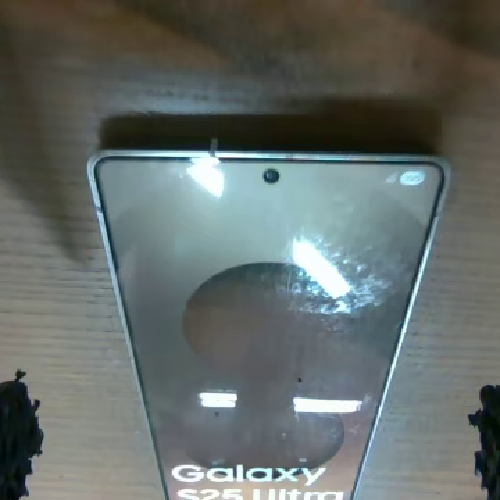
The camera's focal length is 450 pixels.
### Are you pointing at the phone at x=268, y=243 closely enough that the miss is under 0.5 inches? True or false?
false

### Going 2.3 inches along the direction the fingers point: short of the phone at x=268, y=243 still? True or false?
false

